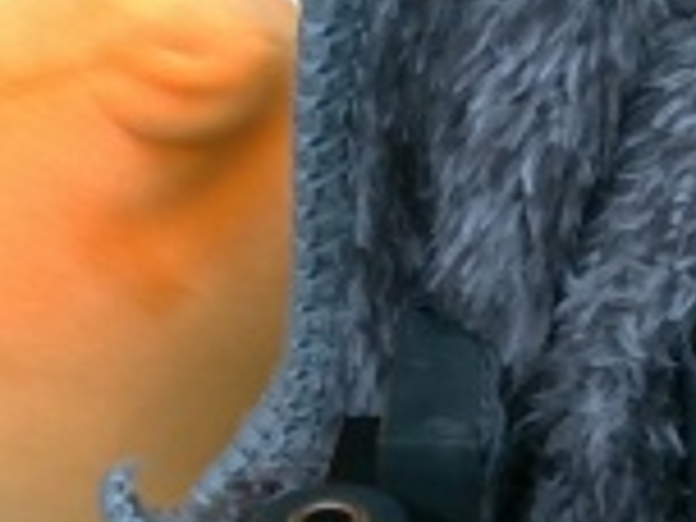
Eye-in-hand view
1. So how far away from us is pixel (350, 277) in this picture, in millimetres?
Close to 94 mm.
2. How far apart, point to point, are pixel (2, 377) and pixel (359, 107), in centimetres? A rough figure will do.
approx 10 cm
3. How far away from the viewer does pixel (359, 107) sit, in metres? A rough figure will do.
Somewhere near 0.09 m.
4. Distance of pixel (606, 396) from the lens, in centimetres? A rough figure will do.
About 8 cm.
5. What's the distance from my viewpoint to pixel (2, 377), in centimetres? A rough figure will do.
Looks like 17 cm.
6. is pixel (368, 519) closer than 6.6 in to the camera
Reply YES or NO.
YES
